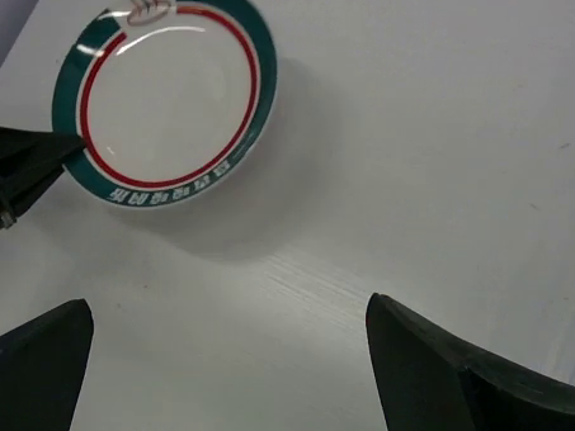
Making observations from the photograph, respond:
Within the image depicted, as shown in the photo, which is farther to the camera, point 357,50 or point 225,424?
point 357,50

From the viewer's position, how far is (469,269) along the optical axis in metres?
0.366

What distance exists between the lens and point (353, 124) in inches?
17.08

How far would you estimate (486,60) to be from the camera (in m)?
0.413

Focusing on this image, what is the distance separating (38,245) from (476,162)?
1.421 ft

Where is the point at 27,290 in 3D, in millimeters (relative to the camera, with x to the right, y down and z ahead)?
(-274, 79, 502)

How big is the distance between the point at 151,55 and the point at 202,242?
0.163m

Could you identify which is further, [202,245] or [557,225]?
[202,245]

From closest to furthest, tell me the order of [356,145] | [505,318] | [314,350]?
[505,318], [314,350], [356,145]

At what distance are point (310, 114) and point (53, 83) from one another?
340mm

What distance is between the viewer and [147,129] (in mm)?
391

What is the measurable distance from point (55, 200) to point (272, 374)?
12.30 inches

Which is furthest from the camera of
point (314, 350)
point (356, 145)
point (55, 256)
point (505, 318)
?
point (55, 256)

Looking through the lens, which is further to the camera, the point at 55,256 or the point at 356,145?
the point at 55,256

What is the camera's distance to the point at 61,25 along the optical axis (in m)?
0.621

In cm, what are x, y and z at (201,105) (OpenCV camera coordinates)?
(-6.6, -8.3, 38.3)

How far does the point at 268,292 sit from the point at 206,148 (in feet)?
0.417

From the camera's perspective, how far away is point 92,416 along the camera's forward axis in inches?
16.88

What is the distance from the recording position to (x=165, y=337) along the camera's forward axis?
1.408 feet

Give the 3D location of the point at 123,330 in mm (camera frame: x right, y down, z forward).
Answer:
(-151, 106, 446)

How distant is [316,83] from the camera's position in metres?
0.460

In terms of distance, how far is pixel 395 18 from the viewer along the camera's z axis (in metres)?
0.454

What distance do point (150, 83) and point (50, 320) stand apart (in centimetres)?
31.7
